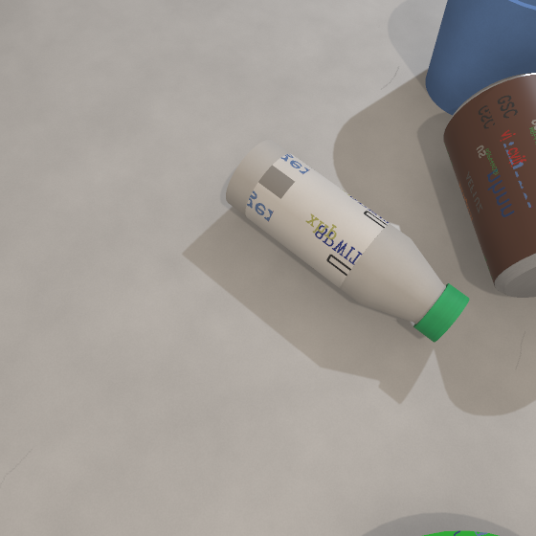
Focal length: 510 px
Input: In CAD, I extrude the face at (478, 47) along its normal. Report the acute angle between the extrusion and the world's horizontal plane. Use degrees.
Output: 8
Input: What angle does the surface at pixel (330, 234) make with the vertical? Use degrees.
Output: 57
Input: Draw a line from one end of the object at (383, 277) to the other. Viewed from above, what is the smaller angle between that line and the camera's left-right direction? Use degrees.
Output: 40
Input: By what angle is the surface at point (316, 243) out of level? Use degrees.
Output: 55
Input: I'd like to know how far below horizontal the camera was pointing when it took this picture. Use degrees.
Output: 65
